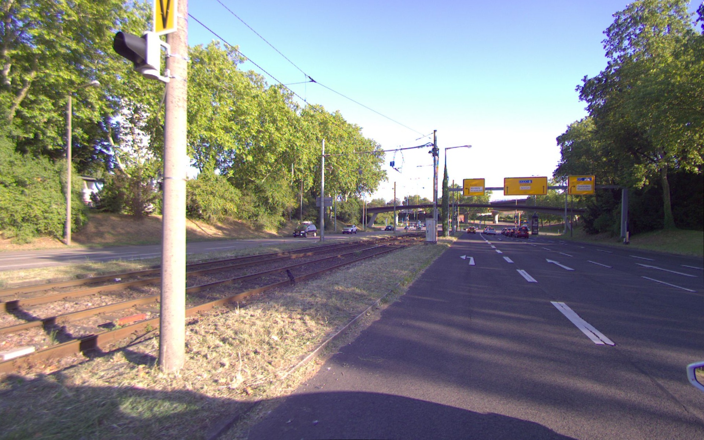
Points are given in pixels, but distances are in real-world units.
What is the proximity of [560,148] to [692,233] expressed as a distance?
30.1 meters

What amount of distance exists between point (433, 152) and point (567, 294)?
19659mm

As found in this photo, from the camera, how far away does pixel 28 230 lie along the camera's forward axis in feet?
77.5

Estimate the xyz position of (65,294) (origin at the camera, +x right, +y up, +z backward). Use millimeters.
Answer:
(-5994, -1429, -7478)

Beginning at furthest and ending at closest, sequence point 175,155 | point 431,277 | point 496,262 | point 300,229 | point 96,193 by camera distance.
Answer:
point 300,229, point 96,193, point 496,262, point 431,277, point 175,155

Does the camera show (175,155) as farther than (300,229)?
No

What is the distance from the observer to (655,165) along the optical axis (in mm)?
34078

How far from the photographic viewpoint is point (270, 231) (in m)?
48.9

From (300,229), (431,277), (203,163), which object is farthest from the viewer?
(300,229)

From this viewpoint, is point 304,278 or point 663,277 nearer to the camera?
point 304,278

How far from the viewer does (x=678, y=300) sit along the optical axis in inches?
310

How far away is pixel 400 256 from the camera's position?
15.3 m

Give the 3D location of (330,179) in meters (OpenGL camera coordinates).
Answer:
(-4.73, 8.23, -71.53)

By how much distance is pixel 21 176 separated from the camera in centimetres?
2213

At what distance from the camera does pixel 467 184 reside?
142ft

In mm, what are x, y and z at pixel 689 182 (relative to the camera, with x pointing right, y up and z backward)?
(32536, 3741, -35104)

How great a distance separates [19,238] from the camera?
871 inches

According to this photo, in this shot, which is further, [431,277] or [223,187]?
[223,187]

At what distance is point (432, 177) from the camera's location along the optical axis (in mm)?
26616

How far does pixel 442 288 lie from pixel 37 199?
26141 mm

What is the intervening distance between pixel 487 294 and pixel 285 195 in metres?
45.3

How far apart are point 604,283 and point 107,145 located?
45.7 metres

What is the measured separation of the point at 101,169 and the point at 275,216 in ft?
72.6
